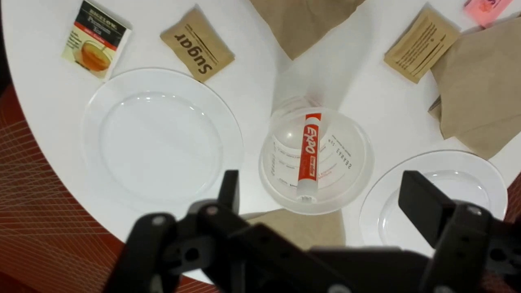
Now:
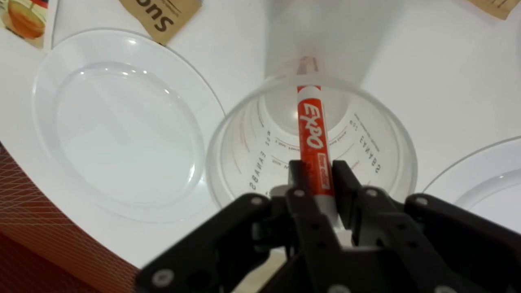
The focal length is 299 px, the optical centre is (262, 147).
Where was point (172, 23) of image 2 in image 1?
[211, 69]
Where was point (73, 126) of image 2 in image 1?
[115, 138]
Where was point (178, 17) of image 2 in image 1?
[216, 65]
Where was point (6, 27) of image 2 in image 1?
[76, 61]
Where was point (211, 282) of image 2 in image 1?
on the gripper
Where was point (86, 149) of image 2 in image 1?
[124, 157]
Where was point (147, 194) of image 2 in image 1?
[169, 194]
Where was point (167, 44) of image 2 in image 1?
[204, 82]
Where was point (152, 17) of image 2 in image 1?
[197, 63]
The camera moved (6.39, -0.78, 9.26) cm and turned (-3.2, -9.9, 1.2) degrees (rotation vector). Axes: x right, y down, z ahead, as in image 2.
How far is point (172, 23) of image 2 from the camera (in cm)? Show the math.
Match in image 1: (211, 69)
Lens distortion: small
Corrected for the turn = (211, 69) rotated by (3.2, 9.9, -1.2) degrees = (261, 53)
Parallax in x = 261 − 172 = 89 px
Pixels from centre = 261 − 262 = -1 px
Depth = (focal length × move right − pixels from centre × move ahead) / parallax = (299 × 6.39 − (-1) × 9.26) / 89 = (1910.61 − (-9.26)) / 89 = 1919.87 / 89 = 21.6 cm
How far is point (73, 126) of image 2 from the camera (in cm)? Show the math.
Match in image 1: (115, 138)
Lens distortion: small
Corrected for the turn = (115, 138) rotated by (3.2, 9.9, -1.2) degrees = (174, 125)
Parallax in x = 174 − 73 = 101 px
Pixels from centre = 174 − 262 = -88 px
Depth = (focal length × move right − pixels from centre × move ahead) / parallax = (299 × 6.39 − (-88) × 9.26) / 101 = (1910.61 − (-814.88)) / 101 = 2725.49 / 101 = 27.0 cm
